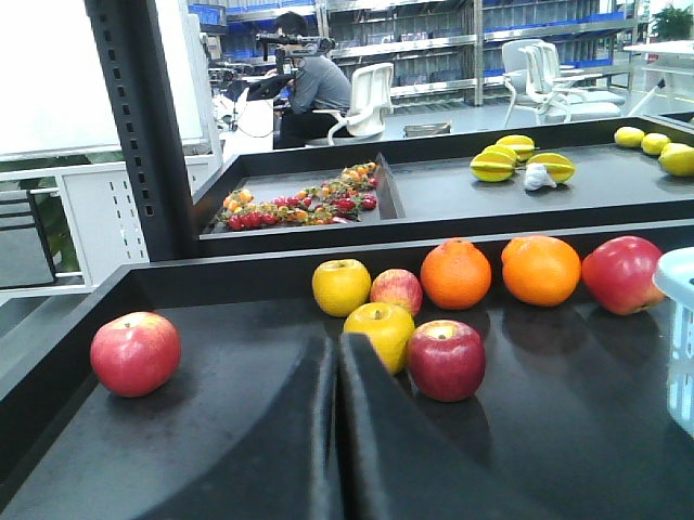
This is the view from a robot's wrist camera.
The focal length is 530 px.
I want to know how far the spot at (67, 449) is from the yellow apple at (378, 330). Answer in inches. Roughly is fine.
13 in
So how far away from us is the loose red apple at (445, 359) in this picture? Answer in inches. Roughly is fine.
21 in
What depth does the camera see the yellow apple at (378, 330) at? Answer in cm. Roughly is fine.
58 cm
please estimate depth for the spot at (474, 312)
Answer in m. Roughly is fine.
0.73 m
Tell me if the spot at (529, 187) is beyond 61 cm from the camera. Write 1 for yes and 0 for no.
1
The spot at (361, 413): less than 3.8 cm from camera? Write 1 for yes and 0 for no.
0
